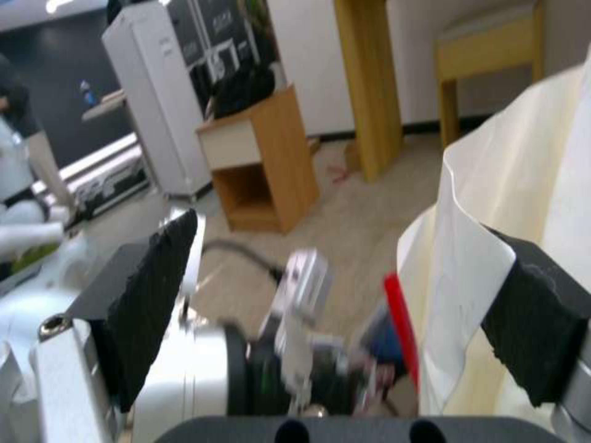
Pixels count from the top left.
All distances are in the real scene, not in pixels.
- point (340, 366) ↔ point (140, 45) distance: 2.22 m.
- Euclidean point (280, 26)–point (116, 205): 2.27 m.
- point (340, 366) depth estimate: 0.24 m.
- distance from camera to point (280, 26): 2.03 m.
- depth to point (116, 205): 3.14 m.
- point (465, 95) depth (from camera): 1.46 m.
